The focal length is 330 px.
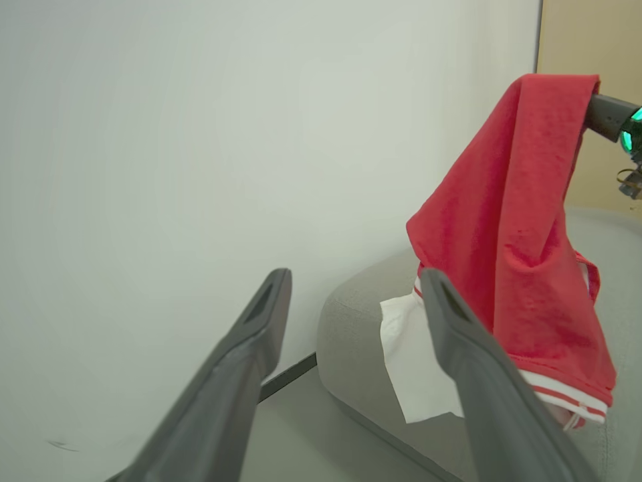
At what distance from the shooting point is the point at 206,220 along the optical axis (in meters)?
0.759

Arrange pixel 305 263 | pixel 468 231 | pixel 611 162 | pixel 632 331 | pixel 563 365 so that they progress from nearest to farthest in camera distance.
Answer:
pixel 563 365, pixel 468 231, pixel 632 331, pixel 305 263, pixel 611 162

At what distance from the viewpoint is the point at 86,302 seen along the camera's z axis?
25.15 inches

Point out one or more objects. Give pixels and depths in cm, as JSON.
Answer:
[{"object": "garment", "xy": [509, 220], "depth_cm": 23.4}, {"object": "wooden door", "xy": [602, 39], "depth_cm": 139.2}, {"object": "seat", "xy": [362, 315], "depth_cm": 65.4}]

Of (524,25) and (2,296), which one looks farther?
(524,25)

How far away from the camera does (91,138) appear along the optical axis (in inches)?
23.86

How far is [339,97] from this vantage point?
2.962 feet

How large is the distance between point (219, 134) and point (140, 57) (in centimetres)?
18.7

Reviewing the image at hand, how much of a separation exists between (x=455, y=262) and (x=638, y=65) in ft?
6.225

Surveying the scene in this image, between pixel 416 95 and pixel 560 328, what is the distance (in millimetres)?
1086

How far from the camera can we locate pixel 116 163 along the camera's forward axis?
2.086 feet

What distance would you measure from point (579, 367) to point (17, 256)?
2.557 ft

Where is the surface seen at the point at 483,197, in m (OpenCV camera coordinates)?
(0.147, -0.039, 0.278)

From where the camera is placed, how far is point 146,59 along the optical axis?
0.632 meters

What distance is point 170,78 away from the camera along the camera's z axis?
2.176 feet

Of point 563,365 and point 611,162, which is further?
point 611,162

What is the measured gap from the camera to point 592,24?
140.9cm

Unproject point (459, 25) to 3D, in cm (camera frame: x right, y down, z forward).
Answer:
(53.9, -84.4, 121.8)
